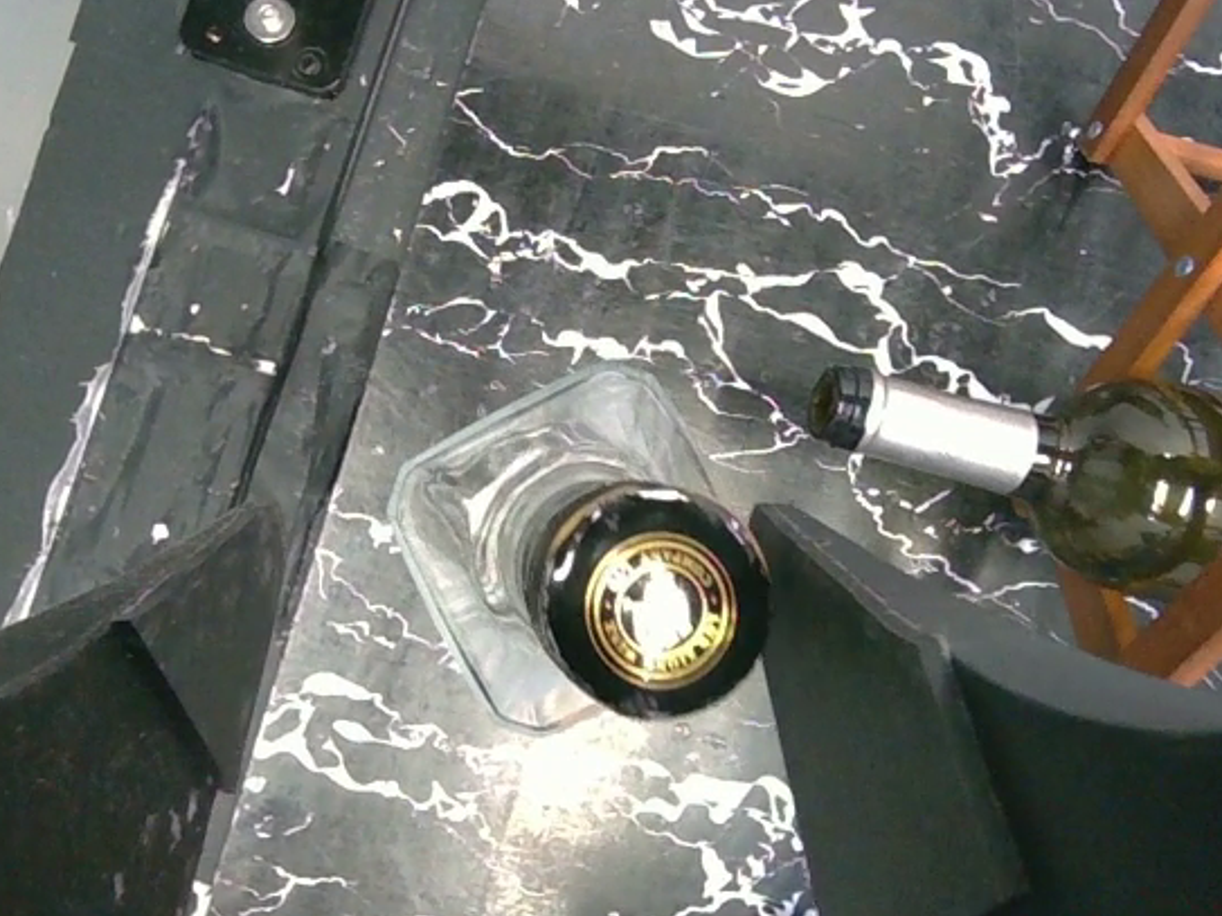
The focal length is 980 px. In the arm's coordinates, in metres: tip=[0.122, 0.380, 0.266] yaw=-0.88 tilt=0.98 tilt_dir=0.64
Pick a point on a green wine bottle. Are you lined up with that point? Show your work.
Green wine bottle: at (1151, 467)
Going straight down, the gripper lands at: (513, 517)
Gap right in the image ~ 0.217 m
Gap up in the image ~ 0.010 m
Image right, in the arm's axes = (cos(yaw), sin(yaw)) = (cos(-0.88), sin(-0.88)) = (0.637, -0.771)
Image up, in the arm's axes = (-sin(yaw), cos(yaw)) = (0.771, 0.637)
Move = gap right * image right + gap up * image up = 0.217 * (0.637, -0.771) + 0.010 * (0.771, 0.637) = (0.146, -0.161) m
Target = tip + move = (0.122, 0.380) + (0.146, -0.161) = (0.268, 0.219) m
Distance to move = sqrt(0.146**2 + (-0.161)**2) = 0.217 m
Lined up (within 0.02 m)? 0.217 >= 0.02, so no
